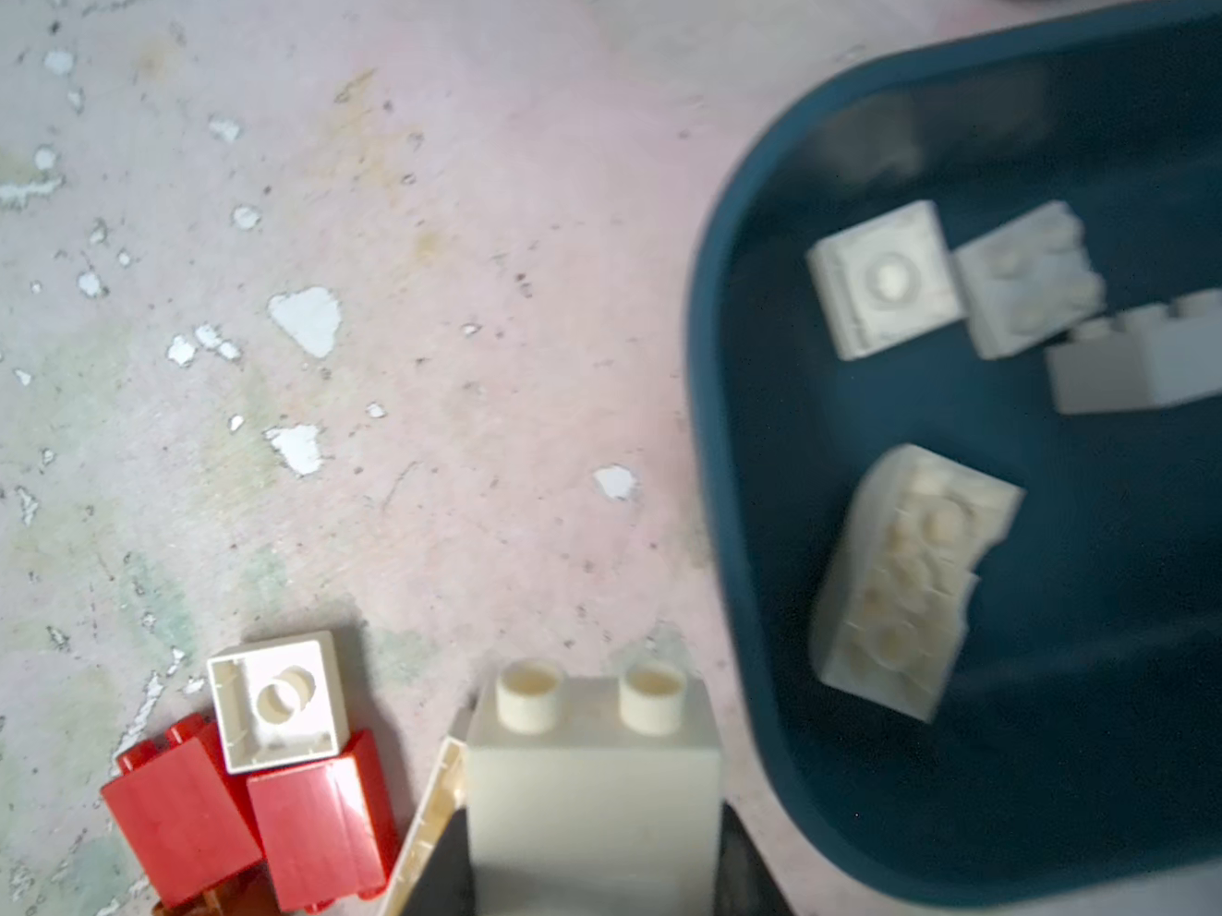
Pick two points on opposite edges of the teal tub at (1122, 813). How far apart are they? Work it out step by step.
True size ≈ 16.8 cm
Edge pixels: (1037, 23), (1212, 859)
Apparent size = √((1212 - 1037)² + (859 - 23)²) = 854 px
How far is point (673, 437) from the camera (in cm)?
18.9
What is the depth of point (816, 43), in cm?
18.2
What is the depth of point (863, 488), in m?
0.179
